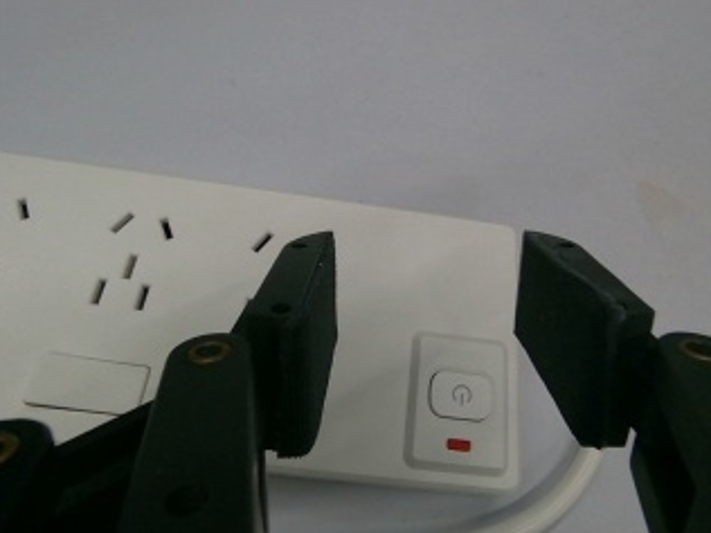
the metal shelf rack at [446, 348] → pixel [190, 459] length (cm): not visible
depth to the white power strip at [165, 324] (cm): 14.6
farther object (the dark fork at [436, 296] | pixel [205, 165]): no dark fork in view
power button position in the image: [460, 394]
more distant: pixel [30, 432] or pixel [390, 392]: pixel [390, 392]
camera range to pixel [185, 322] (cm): 14.6
